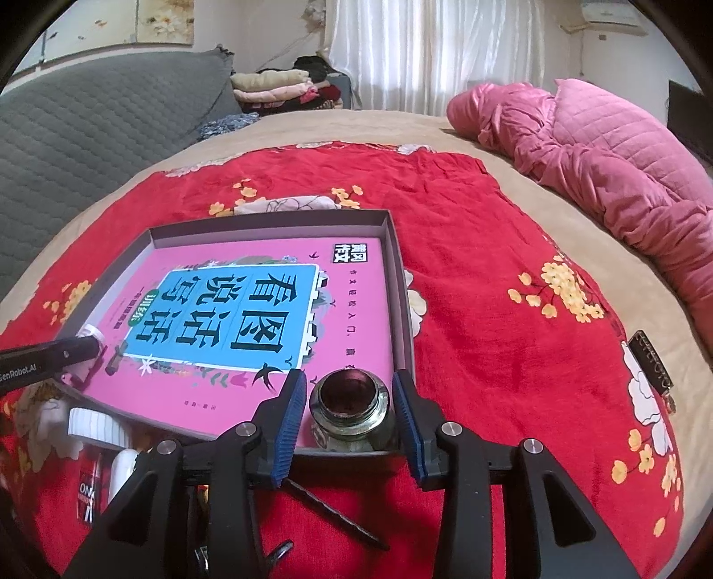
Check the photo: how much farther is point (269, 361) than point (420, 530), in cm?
Approx. 7.0 centimetres.
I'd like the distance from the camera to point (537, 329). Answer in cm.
Approx. 18.6 centimetres.
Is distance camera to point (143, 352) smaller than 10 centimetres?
Nope.
